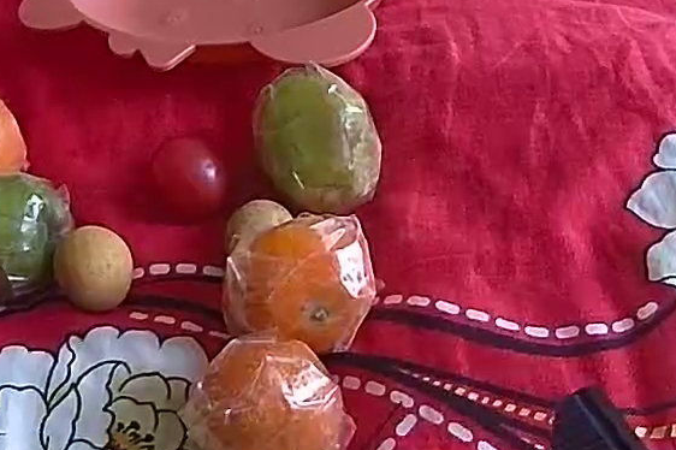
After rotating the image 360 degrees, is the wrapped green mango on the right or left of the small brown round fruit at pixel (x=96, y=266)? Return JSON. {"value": "right"}
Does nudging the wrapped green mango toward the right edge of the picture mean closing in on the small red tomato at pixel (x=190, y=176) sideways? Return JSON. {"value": "no"}
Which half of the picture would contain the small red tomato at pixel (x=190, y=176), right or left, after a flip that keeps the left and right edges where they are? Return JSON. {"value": "left"}
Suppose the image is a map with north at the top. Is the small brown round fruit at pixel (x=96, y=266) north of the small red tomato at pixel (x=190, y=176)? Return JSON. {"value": "no"}
